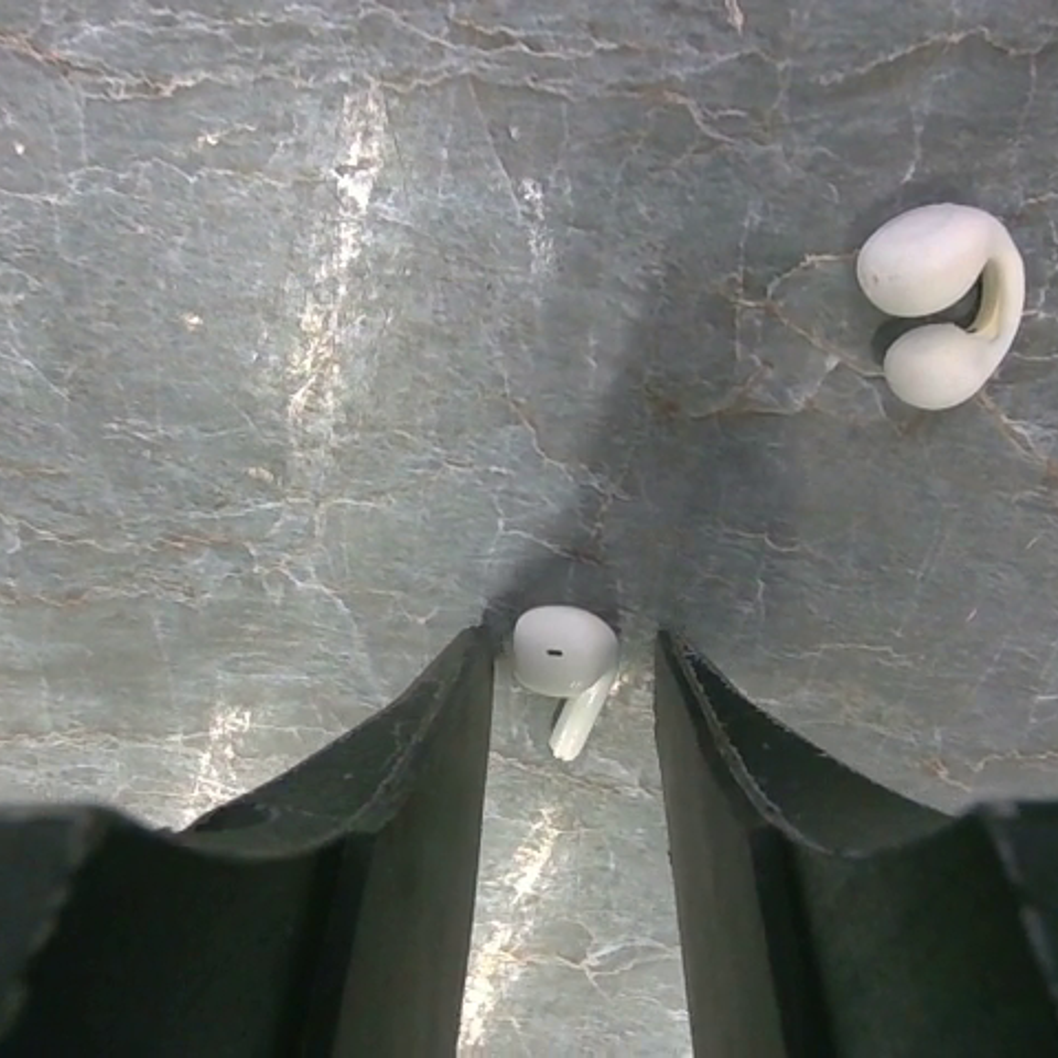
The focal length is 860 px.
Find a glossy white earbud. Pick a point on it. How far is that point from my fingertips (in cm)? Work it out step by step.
Where the fingertips would meet: at (573, 651), depth ≈ 14.9 cm
Glossy white earbud: at (929, 254), depth ≈ 11.3 cm
Ahead = object depth - fingertip depth = 11.3 - 14.9 = -3.6 cm
Right of the fingertips ≈ 4.7 cm
Down from the fingertips ≈ -5.7 cm
Distance = √(ahead² + right² + down²) = √((-3.6)² + 4.7² + (-5.7)²) = 8.2 cm
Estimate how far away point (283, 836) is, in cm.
6.7
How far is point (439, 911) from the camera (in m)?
0.088
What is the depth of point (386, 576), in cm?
15.0
